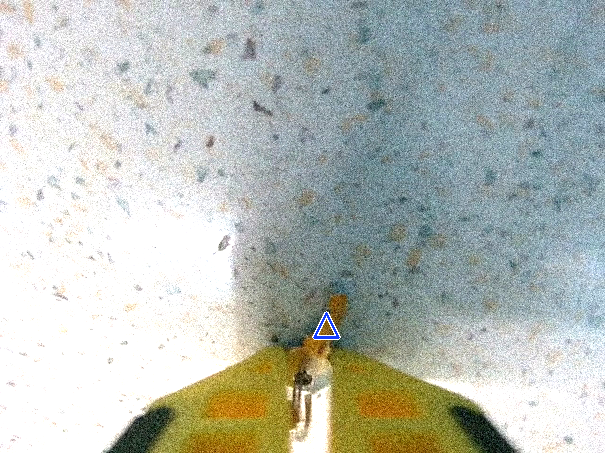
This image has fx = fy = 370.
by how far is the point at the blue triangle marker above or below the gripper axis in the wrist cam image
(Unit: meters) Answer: up 0.014
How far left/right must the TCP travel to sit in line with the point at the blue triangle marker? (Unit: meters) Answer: right 0.004
